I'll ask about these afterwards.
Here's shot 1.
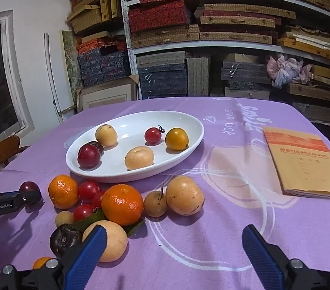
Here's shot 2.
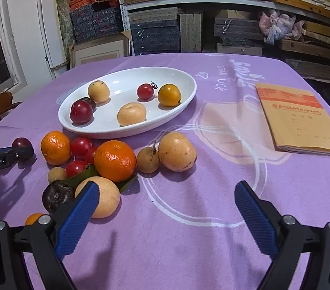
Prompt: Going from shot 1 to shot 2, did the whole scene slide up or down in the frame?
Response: up

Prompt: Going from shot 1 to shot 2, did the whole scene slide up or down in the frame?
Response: up

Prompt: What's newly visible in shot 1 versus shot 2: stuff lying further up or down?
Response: up

